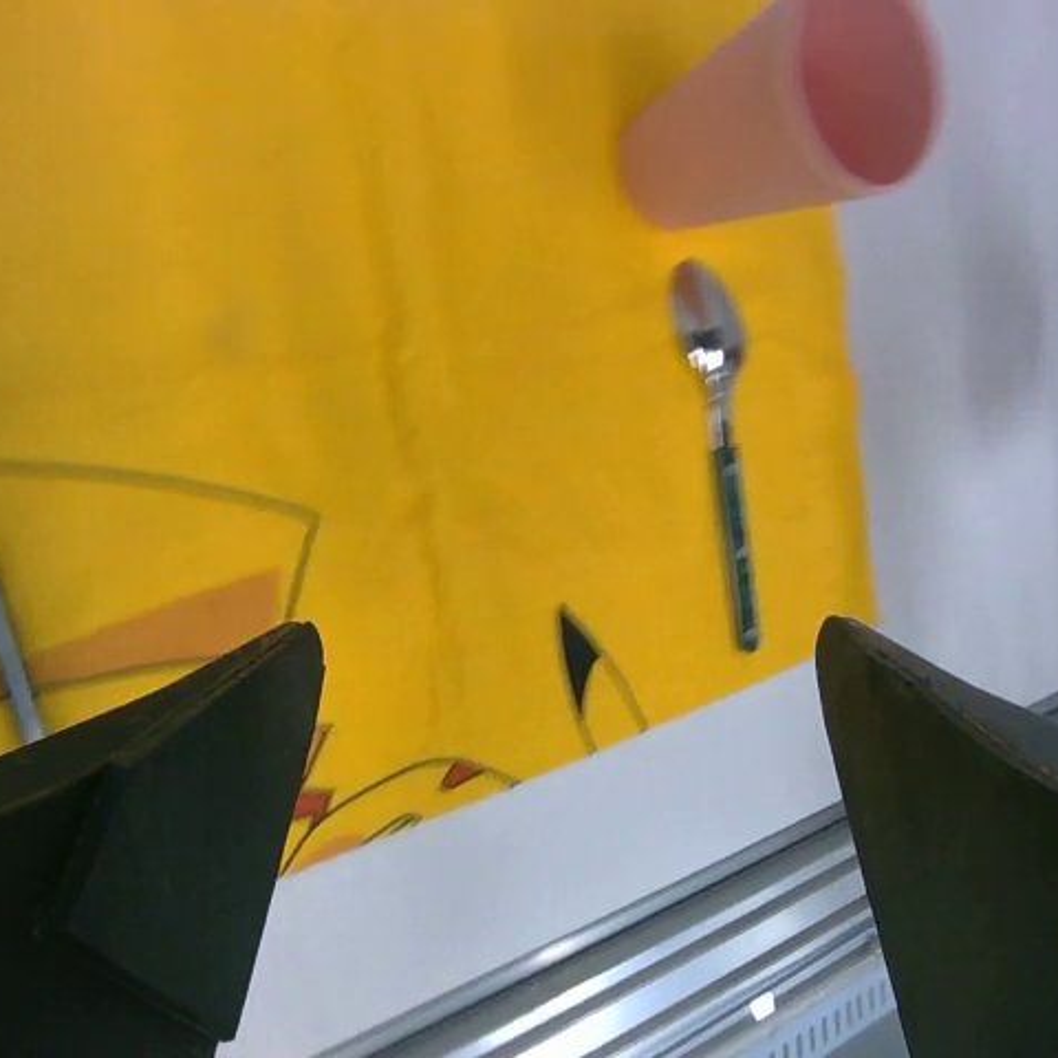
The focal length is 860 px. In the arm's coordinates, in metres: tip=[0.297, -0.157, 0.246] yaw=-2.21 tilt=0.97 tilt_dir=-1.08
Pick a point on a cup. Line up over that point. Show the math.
Cup: pixel (854, 109)
Spot straight below the gripper: (273, 566)
Offset right in the picture ~ 0.218 m
Offset up in the picture ~ 0.191 m
Picture right, in the arm's axes = (cos(yaw), sin(yaw)) = (cos(-2.21), sin(-2.21)) = (-0.597, -0.803)
Picture up, in the arm's axes = (-sin(yaw), cos(yaw)) = (0.803, -0.597)
Move = offset right * picture right + offset up * picture up = 0.218 * (-0.597, -0.803) + 0.191 * (0.803, -0.597) = (0.023, -0.289) m
Target = tip + move = (0.297, -0.157) + (0.023, -0.289) = (0.320, -0.446) m
Length of the move = sqrt(0.023**2 + (-0.289)**2) = 0.290 m
Lined up already (within 0.02 m)? 0.290 >= 0.02, so no
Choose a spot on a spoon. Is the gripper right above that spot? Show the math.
Spoon: pixel (708, 320)
Spot straight below the gripper: (273, 566)
Offset right in the picture ~ 0.221 m
Offset up in the picture ~ 0.120 m
Picture right, in the arm's axes = (cos(yaw), sin(yaw)) = (cos(-2.21), sin(-2.21)) = (-0.597, -0.803)
Picture up, in the arm's axes = (-sin(yaw), cos(yaw)) = (0.803, -0.597)
Move = offset right * picture right + offset up * picture up = 0.221 * (-0.597, -0.803) + 0.120 * (0.803, -0.597) = (-0.036, -0.249) m
Target = tip + move = (0.297, -0.157) + (-0.036, -0.249) = (0.261, -0.406) m
Length of the move = sqrt((-0.036)**2 + (-0.249)**2) = 0.252 m
Lined up (within 0.02 m)? 0.252 >= 0.02, so no
